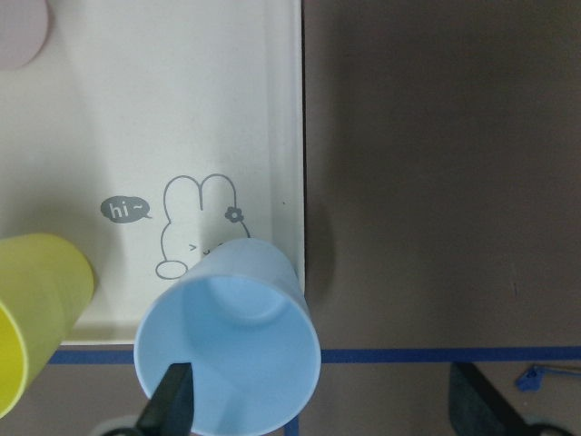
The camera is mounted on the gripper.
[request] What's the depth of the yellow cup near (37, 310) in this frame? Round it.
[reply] ~19 centimeters.
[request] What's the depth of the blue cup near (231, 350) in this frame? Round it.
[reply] ~23 centimeters.
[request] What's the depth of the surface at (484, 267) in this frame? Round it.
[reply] ~25 centimeters.
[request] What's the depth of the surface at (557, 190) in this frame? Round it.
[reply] ~24 centimeters.
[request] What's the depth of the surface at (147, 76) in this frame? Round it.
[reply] ~22 centimeters.
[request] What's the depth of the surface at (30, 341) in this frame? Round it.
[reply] ~18 centimeters.
